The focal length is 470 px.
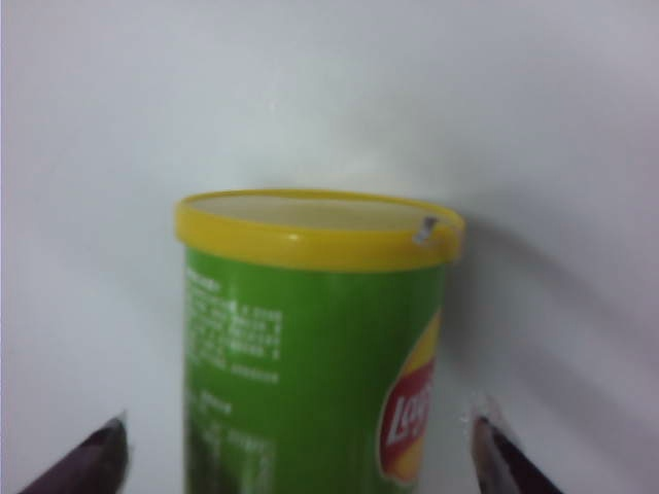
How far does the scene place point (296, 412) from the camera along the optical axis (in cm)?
9.9

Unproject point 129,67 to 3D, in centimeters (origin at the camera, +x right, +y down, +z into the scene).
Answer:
(-7.7, -6.7, 17.6)

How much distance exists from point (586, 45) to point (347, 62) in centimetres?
7.1

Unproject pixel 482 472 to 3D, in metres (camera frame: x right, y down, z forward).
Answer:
(0.029, 0.045, 0.093)

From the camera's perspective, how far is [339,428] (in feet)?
0.333

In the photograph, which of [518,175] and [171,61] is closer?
[518,175]

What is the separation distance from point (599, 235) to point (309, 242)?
3.89 inches

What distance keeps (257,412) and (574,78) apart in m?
0.127

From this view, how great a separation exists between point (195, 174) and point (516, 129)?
0.369 ft

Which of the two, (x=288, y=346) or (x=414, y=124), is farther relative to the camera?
(x=414, y=124)

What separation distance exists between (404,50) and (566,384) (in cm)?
11.9

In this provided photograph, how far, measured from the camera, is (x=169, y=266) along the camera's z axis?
18.3 centimetres

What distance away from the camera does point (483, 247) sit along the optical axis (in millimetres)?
152

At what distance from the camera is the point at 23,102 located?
0.626 feet

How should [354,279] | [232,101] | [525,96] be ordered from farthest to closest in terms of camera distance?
[232,101]
[525,96]
[354,279]

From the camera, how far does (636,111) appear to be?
13.5 cm

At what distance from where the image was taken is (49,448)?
0.703 feet

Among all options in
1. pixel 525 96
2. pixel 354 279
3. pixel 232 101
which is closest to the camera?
pixel 354 279

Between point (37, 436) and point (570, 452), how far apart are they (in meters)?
0.223

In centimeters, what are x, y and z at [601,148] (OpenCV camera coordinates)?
(7.8, -2.9, 13.9)

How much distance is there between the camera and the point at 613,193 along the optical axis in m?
0.140

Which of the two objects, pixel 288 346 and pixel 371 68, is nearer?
pixel 288 346

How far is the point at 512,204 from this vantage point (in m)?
0.147
